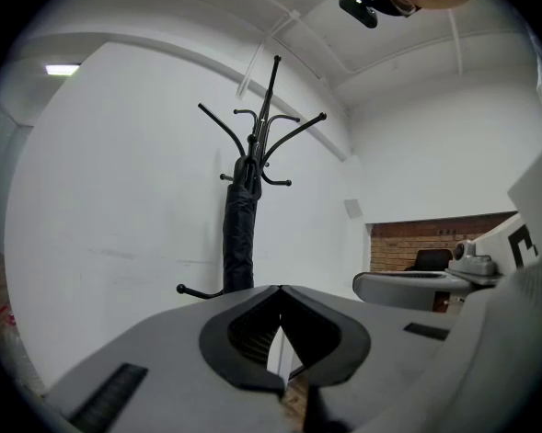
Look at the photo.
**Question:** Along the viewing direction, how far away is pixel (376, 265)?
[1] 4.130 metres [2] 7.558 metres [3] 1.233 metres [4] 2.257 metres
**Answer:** 3

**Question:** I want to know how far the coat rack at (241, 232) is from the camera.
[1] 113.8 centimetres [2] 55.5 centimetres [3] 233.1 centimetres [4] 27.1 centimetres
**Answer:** 4

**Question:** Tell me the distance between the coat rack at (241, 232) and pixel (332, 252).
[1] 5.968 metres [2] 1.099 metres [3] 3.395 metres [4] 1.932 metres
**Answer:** 2

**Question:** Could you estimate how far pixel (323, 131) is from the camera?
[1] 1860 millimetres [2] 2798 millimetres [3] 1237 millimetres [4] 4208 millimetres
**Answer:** 3

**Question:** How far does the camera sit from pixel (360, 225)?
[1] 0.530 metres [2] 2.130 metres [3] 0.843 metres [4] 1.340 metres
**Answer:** 4

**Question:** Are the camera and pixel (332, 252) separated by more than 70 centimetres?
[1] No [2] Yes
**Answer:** 2

